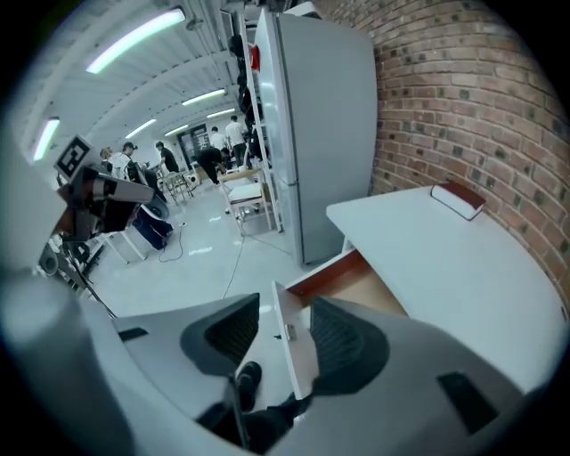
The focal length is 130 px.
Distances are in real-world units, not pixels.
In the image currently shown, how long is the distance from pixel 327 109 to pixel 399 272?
667mm

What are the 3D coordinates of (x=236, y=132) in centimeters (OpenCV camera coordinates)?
(-144.0, -274.9, 321.0)

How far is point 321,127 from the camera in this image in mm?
512

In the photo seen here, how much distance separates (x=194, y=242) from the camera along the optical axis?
149.0 cm

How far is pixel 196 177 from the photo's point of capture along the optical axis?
11.940 ft

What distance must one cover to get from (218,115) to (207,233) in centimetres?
420.3

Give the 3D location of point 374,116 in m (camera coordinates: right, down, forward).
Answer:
(0.471, -0.602, 0.514)

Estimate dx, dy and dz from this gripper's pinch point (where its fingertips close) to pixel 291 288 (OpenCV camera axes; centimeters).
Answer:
(2.3, 14.1, 30.4)

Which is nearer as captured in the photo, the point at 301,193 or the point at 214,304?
the point at 214,304

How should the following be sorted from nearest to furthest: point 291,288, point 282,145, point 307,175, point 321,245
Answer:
1. point 291,288
2. point 282,145
3. point 307,175
4. point 321,245

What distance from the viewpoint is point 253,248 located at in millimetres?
1337

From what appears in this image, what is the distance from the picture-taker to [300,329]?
319 millimetres

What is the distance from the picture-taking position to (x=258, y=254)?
1.26m

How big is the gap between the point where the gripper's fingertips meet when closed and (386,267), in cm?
18.0

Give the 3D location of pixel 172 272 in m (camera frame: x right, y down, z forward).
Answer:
(-1.207, 0.472, 1.117)

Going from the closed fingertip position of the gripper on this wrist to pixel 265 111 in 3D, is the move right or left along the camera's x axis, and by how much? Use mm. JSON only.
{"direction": "left", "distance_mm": 118}

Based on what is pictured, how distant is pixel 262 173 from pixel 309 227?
74.1 centimetres

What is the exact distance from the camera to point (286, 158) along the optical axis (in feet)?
1.82

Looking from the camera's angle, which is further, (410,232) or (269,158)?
(269,158)

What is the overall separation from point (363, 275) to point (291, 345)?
29.4 centimetres

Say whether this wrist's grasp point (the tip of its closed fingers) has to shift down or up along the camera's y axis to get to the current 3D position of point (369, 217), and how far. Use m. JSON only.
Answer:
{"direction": "up", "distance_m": 0.077}

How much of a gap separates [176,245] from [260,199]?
1307mm

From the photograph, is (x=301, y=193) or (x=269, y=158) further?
(x=269, y=158)

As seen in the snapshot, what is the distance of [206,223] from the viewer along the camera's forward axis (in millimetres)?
1833

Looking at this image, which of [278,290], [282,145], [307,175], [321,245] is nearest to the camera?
[278,290]

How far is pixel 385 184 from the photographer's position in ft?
2.33

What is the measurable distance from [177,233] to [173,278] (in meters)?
0.90
